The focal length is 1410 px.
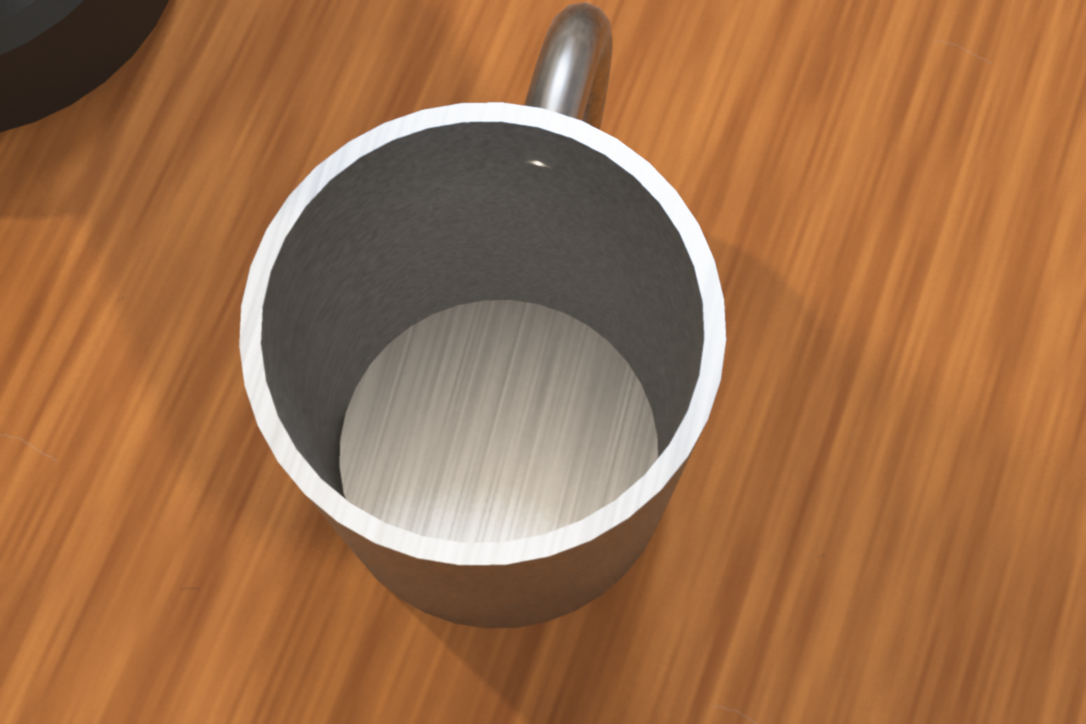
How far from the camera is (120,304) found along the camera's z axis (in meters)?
0.29

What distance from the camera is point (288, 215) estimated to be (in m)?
0.21

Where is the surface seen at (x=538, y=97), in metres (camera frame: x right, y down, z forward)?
(-0.001, -0.042, 0.224)

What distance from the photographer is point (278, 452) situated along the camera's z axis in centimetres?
19.7

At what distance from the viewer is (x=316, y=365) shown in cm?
24.7

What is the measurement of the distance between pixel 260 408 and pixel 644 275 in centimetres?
7.3

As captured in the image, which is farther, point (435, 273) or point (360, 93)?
point (360, 93)

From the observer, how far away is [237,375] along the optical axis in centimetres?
29.0

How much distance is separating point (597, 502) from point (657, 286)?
0.06 m

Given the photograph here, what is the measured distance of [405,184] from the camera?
0.23m

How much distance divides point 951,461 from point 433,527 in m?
0.11

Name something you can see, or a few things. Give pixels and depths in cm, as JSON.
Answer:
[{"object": "mug", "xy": [489, 344], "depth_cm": 28.8}]

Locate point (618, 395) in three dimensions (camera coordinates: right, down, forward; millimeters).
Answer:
(15, 7, 285)

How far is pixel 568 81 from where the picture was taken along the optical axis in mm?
224

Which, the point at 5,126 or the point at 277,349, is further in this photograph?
the point at 5,126

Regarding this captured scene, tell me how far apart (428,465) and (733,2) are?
125mm

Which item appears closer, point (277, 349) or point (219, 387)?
point (277, 349)

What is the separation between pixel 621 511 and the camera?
19.4 centimetres
